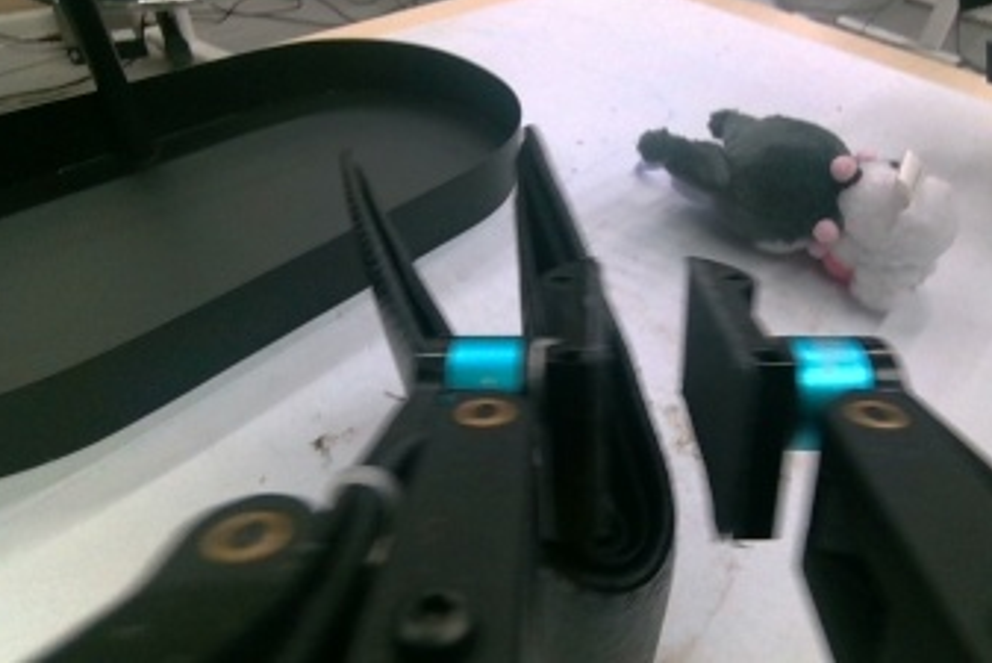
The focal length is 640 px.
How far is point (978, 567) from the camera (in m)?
0.052
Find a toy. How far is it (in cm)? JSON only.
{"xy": [799, 195], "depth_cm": 26.3}
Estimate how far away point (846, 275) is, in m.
0.273
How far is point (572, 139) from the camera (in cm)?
35.5
